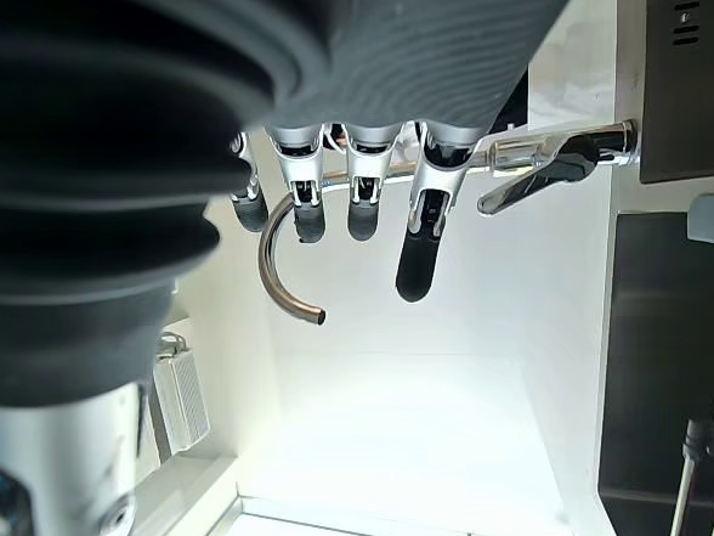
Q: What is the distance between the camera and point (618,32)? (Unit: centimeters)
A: Around 42.2 centimeters
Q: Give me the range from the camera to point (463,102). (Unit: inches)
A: Around 3.3 inches
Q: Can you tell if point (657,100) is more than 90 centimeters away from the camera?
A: No
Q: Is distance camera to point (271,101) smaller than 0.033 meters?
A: No
